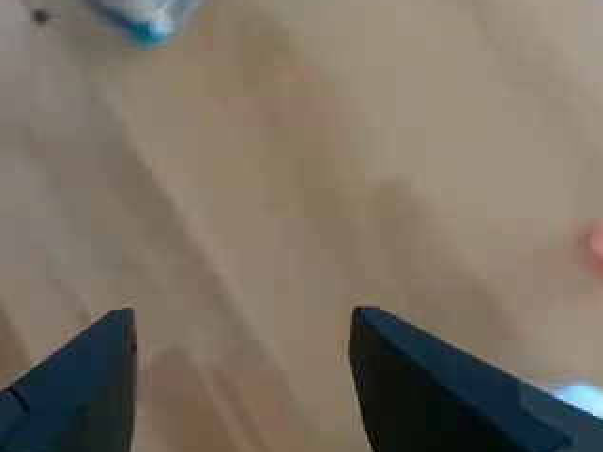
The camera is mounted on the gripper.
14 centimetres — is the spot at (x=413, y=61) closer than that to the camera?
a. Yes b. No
b
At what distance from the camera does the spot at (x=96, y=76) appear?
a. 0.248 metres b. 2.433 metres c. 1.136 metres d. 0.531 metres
a
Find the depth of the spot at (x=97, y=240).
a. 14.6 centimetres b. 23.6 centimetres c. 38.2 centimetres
c
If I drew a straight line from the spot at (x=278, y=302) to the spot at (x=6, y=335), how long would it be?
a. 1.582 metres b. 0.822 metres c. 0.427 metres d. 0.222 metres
d
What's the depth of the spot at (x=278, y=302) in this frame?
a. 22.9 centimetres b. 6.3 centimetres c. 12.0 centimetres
a
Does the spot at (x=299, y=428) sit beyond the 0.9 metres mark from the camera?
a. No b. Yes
a
